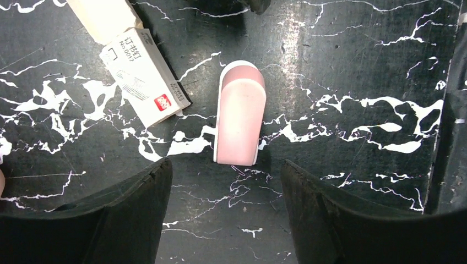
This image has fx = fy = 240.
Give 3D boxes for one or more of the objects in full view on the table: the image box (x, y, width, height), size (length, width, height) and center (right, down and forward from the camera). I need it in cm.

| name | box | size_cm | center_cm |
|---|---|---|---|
| pink stapler | [214, 61, 52, 105] | [5.7, 2.4, 5.6] | [0.3, -1.0, 13.9] |

